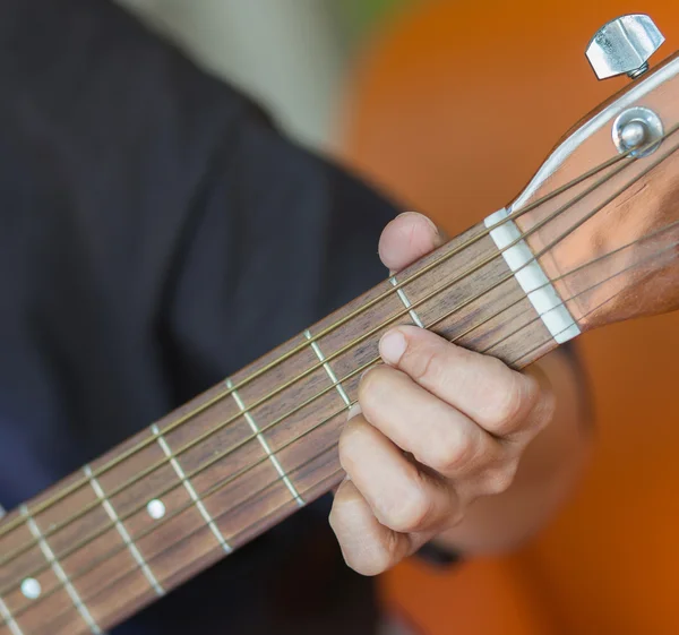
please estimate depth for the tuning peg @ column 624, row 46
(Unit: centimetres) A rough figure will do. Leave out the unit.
34
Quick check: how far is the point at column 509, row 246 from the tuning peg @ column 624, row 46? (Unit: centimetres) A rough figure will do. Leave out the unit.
6
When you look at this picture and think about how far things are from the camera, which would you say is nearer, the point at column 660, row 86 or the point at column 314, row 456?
point at column 660, row 86
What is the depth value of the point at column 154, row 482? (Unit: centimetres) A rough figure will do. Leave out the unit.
41
